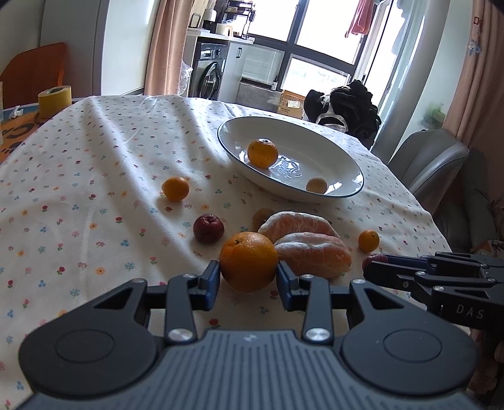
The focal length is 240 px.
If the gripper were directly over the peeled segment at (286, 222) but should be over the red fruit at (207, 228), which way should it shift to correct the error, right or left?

left

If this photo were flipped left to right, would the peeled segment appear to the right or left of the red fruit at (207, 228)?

left

